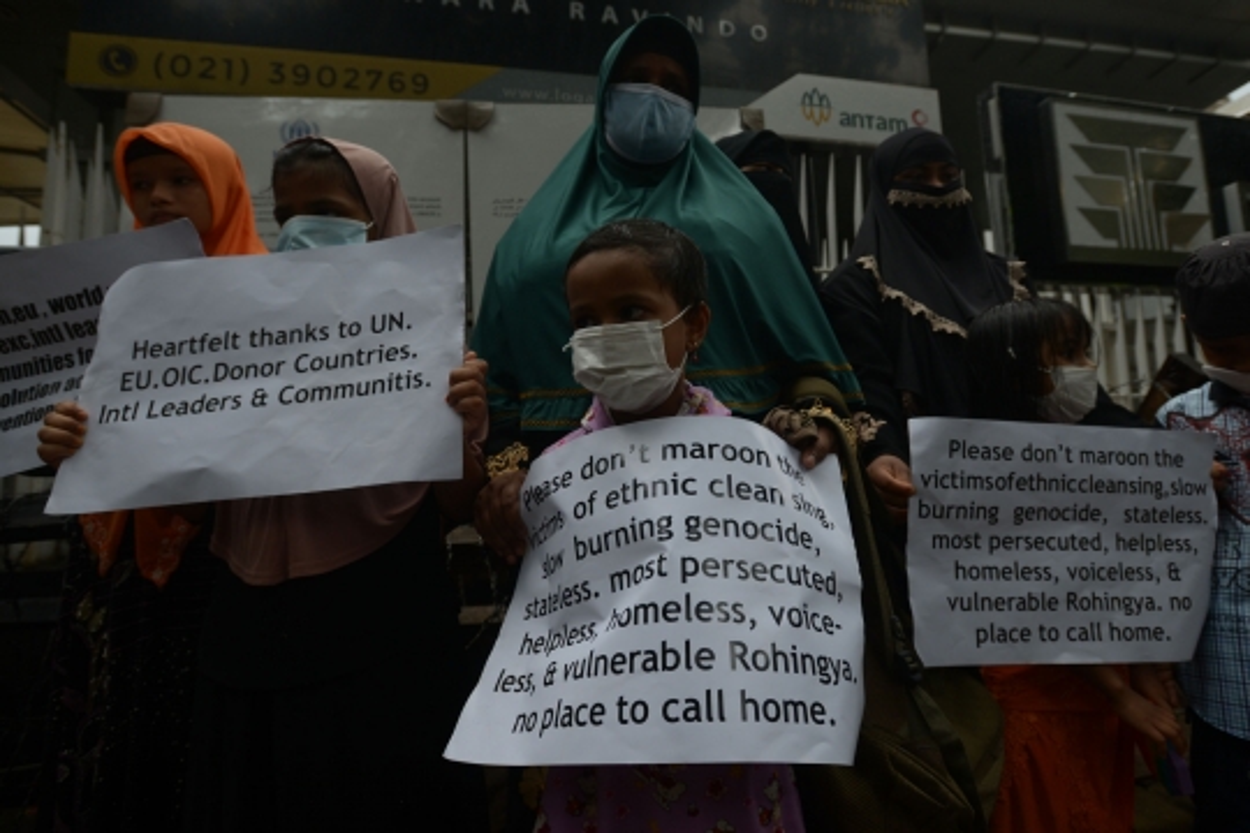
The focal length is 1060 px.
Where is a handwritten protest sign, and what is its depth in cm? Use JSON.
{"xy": [674, 607], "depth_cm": 98.9}
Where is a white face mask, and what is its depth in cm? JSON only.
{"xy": [626, 364], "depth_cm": 109.8}
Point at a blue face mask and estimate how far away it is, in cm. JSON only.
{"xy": [646, 123], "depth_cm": 142.2}
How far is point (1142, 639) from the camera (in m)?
1.305
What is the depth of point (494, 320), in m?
1.379
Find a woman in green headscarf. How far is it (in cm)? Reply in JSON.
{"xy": [681, 197], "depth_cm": 139.7}
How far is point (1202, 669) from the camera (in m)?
1.368
